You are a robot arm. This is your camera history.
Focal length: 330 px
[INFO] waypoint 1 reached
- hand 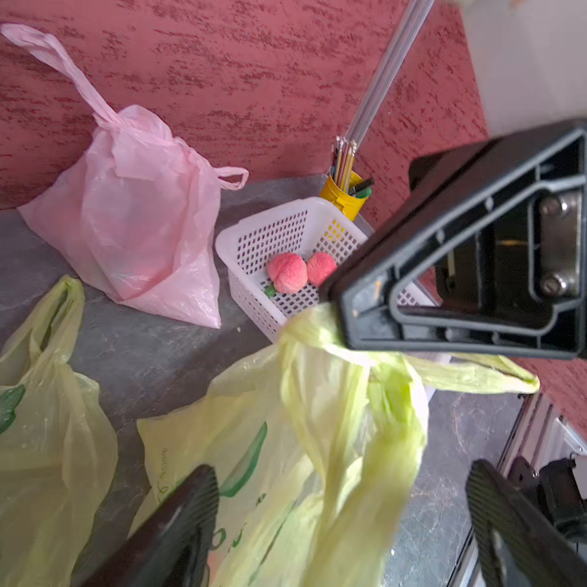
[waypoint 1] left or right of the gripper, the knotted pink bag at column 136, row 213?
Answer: Left
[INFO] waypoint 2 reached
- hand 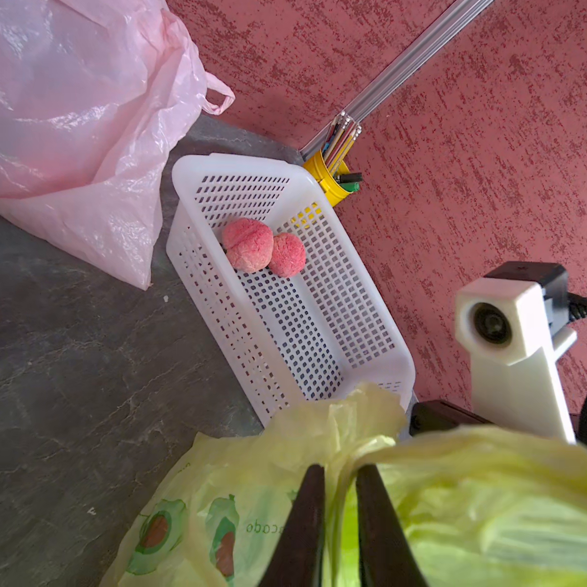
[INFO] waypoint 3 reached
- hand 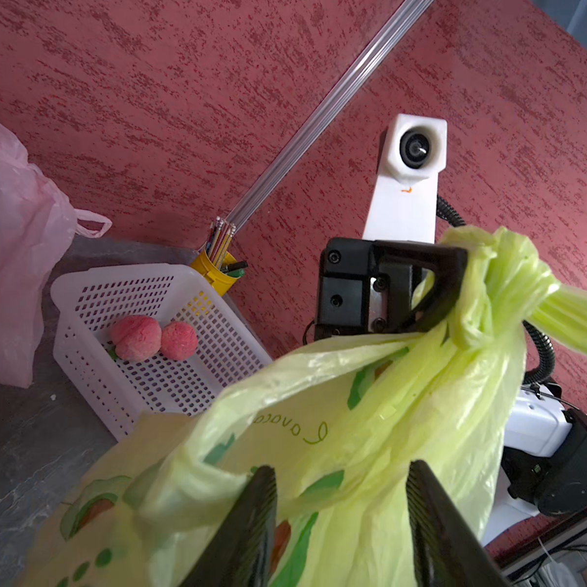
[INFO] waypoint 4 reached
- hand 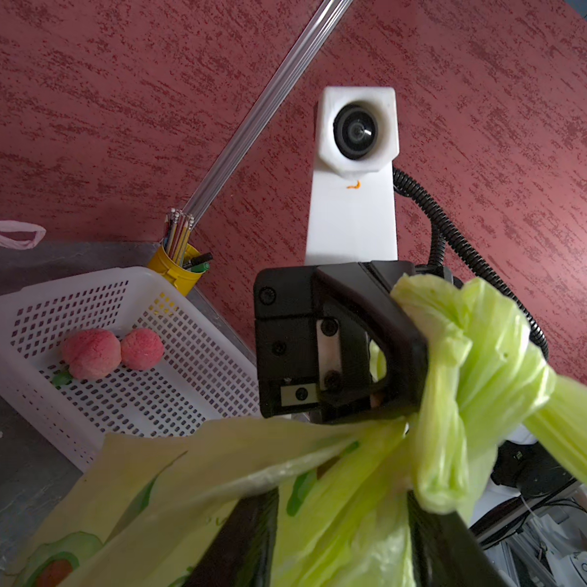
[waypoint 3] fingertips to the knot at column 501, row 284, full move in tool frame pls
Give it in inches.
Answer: 2.2 inches right; 1.5 inches up; 1.6 inches forward
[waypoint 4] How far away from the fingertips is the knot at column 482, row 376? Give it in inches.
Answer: 1.9 inches
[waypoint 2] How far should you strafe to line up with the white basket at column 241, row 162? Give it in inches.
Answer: 4.5 inches left
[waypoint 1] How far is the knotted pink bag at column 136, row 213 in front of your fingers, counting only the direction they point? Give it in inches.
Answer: 12.7 inches
